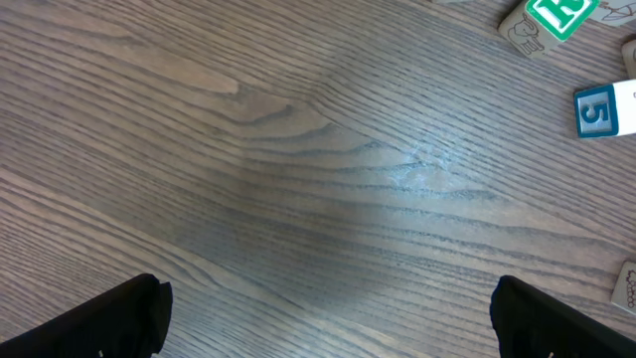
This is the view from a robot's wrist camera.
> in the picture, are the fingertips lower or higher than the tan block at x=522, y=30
Lower
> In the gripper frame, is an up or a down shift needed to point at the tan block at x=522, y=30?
Up
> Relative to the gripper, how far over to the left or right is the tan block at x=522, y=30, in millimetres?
Right 122 mm
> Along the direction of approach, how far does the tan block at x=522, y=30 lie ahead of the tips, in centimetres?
14.1 cm
